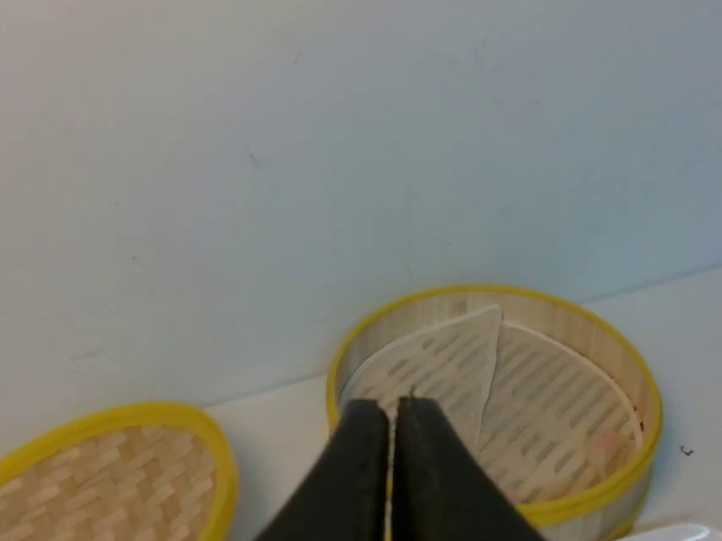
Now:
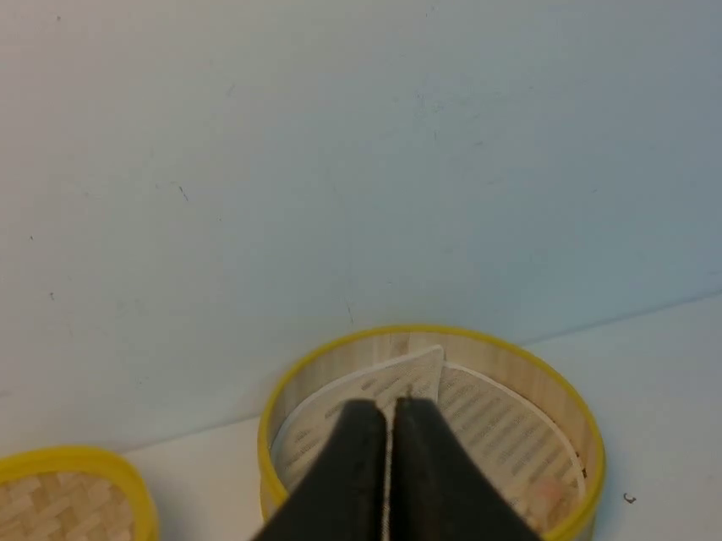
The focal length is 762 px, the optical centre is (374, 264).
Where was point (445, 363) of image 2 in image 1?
[503, 322]
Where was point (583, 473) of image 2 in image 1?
[641, 426]
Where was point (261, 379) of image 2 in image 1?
[326, 339]
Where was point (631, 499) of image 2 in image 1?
[688, 451]
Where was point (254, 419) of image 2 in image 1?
[321, 377]
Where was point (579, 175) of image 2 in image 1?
[635, 134]
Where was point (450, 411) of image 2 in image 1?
[507, 368]
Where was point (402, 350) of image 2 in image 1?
[461, 310]
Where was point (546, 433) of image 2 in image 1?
[604, 388]
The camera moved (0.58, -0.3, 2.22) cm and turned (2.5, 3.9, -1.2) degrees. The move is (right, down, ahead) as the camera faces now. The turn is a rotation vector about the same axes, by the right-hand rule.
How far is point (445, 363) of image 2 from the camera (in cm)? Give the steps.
In image 1: (503, 322)
Lens distortion: small
Corrected for the turn = (503, 322) rotated by (-2.5, -3.9, 1.2) degrees = (449, 357)
Disparity in y = 357 - 363 = -6 px, too small to triangulate
Depth ≈ 69.0 cm
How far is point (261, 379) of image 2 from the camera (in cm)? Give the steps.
In image 1: (326, 339)
Lens distortion: small
Corrected for the turn = (326, 339) rotated by (-2.5, -3.9, 1.2) degrees = (271, 372)
Disparity in x = 271 - 261 = 10 px
Pixels from centre = 271 - 374 = -103 px
Depth = (focal length × move right - pixels from centre × move ahead) / disparity = (762 × 0.58 - (-103) × 2.22) / 10 = (441.96 - (-228.66)) / 10 = 670.62 / 10 = 67.1 cm
